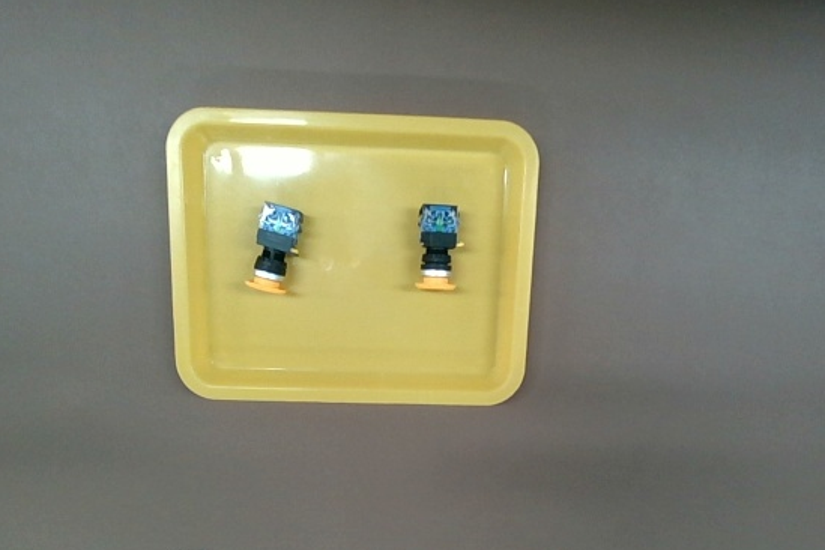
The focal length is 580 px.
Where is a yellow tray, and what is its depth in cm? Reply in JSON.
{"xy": [352, 335], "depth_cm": 58.2}
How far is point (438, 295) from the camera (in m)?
0.578
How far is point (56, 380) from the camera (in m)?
0.577
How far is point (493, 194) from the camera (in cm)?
56.2
